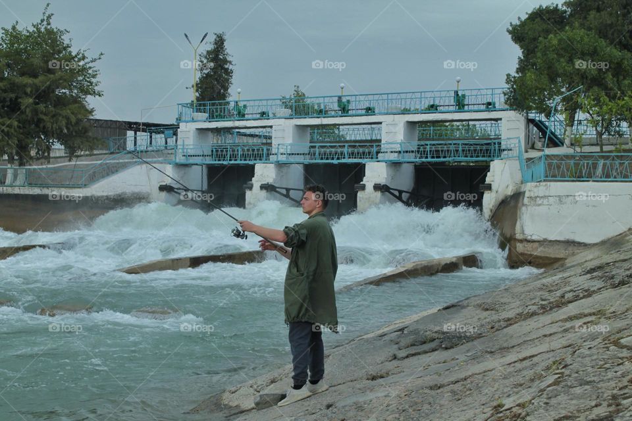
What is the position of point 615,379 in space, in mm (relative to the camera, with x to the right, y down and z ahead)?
(1788, 1007, 4379)

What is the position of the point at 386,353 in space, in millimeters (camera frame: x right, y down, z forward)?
(773, 1578, 8094)

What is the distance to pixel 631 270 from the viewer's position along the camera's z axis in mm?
9008

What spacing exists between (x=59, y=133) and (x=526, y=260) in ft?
83.0

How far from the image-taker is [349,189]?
1347 inches

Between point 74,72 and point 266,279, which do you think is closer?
point 266,279

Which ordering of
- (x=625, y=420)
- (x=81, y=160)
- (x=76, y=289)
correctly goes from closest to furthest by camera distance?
1. (x=625, y=420)
2. (x=76, y=289)
3. (x=81, y=160)

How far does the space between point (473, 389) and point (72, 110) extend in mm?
33877

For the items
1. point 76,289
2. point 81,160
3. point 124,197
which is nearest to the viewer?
point 76,289

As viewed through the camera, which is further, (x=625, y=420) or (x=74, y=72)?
(x=74, y=72)

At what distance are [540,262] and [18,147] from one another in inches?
1026

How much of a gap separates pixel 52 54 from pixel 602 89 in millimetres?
25413

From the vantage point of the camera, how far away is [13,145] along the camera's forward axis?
114ft

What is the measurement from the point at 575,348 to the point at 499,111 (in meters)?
25.6

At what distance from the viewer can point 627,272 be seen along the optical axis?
9.04 m

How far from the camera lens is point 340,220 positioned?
27.1 metres

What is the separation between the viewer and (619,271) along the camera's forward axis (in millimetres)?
9539

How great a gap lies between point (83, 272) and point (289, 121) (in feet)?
55.7

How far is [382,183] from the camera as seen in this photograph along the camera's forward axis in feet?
95.9

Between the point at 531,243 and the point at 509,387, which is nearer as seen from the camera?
the point at 509,387

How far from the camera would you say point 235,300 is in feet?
49.4

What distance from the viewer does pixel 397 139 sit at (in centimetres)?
3130

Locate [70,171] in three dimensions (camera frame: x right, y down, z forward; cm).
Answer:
(-1103, -176, 3294)
